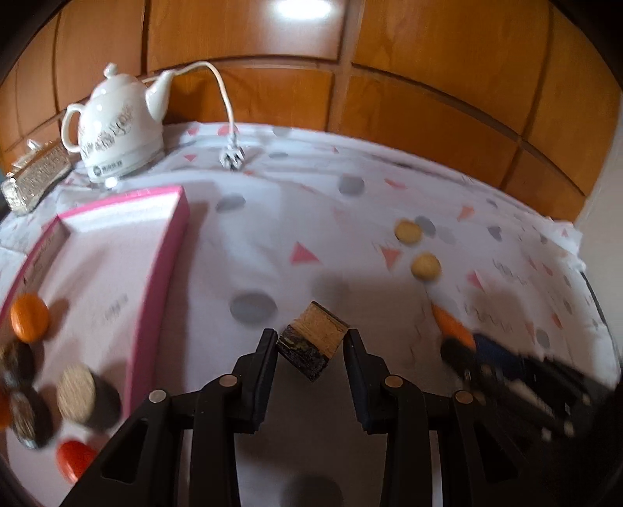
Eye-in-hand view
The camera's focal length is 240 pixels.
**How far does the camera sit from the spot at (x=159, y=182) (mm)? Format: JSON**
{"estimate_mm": 232}

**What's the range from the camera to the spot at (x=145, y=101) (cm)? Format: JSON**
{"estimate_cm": 21.7}

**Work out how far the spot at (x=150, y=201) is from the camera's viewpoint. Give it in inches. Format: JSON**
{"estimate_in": 7.3}

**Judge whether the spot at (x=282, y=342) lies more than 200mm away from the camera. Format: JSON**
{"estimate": false}

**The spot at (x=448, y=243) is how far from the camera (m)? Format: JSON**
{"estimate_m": 0.248}

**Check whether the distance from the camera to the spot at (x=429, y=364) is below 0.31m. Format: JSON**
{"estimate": true}

